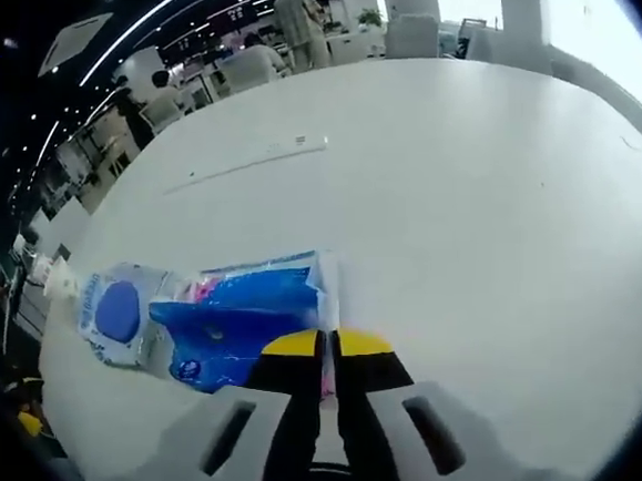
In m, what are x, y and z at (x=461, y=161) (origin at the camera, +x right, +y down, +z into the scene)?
(0.179, -0.100, 0.247)

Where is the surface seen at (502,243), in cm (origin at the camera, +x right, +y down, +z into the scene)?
(16.9, 0.4, 17.0)

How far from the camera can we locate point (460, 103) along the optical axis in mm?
349

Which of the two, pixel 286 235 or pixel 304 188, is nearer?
pixel 286 235

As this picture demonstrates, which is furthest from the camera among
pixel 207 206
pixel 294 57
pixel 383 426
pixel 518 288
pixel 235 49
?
pixel 235 49

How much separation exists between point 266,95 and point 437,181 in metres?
0.631

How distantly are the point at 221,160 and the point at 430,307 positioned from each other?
0.414 metres

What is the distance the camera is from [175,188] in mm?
384

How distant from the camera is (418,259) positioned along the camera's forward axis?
186 mm

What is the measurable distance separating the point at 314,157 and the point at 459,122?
254mm

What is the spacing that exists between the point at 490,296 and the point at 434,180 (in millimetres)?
146

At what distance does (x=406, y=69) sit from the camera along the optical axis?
557mm

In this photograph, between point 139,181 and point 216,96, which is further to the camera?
point 216,96

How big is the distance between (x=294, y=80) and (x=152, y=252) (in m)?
0.733

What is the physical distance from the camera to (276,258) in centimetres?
22.4

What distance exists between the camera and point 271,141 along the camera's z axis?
1.275 feet

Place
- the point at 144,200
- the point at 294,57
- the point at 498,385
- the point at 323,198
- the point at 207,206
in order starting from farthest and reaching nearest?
the point at 294,57
the point at 144,200
the point at 207,206
the point at 323,198
the point at 498,385

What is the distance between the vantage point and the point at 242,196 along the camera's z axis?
11.89 inches

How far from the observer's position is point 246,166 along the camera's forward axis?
1.153ft

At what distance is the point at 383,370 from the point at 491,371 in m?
0.116

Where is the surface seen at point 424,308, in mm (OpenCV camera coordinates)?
(78, 52, 161)

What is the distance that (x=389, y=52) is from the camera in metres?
1.327

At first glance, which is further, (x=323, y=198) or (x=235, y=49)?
(x=235, y=49)
